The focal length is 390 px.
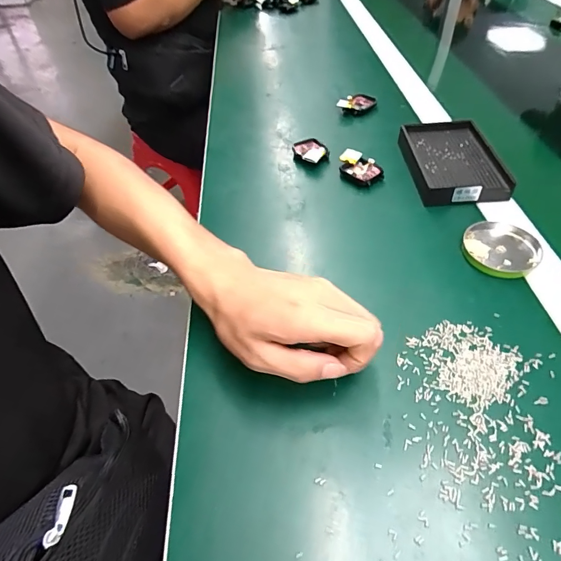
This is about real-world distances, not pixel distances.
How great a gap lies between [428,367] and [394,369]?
0.025 meters

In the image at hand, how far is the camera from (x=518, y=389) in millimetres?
278

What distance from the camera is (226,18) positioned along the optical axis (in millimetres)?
902

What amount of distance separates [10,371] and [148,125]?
821 mm

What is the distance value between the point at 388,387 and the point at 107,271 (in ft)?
4.371

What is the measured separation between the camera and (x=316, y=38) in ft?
2.598

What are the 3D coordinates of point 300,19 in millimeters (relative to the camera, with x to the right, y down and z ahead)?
(45, -579, 869)

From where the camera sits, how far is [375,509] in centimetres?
23.6

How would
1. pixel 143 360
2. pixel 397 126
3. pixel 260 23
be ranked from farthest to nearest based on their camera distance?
pixel 143 360 → pixel 260 23 → pixel 397 126

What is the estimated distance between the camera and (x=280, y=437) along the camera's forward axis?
0.881 feet

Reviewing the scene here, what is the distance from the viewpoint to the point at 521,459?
0.249 metres

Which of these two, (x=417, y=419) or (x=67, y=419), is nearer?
(x=417, y=419)

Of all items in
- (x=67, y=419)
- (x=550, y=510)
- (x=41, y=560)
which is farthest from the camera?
(x=67, y=419)

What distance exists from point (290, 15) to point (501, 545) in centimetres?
99.7

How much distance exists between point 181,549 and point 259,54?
2.597 feet

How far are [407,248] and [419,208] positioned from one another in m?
0.062

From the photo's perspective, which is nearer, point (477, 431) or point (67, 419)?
point (477, 431)

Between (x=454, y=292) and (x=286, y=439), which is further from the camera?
(x=454, y=292)

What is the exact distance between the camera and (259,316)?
25.4 centimetres

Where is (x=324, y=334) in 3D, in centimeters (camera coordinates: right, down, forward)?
(2.7, 3.3, 23.9)

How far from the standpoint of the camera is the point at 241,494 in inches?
9.80

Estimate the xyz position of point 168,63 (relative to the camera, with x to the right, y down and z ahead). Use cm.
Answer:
(-25.2, -49.0, 88.3)

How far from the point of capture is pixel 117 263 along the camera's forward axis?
1431 mm
